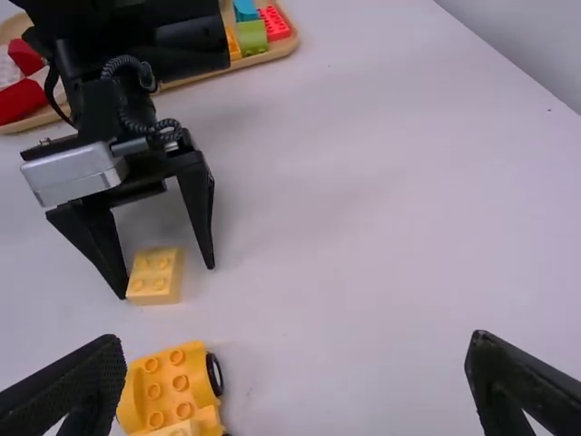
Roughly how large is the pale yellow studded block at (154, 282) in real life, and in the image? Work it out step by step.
Actual size ≈ 4.2 cm
Endpoints: (152, 304), (159, 248)
Size in pixels = √((159 − 152)² + (304 − 248)²) = 56 px
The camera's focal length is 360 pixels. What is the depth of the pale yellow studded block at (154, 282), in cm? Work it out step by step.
Distance from the camera = focal length × actual size / size in pixels = 360 × 4.2 / 56 = 27.0 cm
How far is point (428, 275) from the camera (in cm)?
26.6
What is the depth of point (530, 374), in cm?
6.9
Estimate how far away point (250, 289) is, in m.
0.270
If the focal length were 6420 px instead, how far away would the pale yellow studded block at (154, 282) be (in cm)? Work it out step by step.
Distance from the camera = focal length × actual size / size in pixels = 6420 × 4.2 / 56 = 481.5 cm
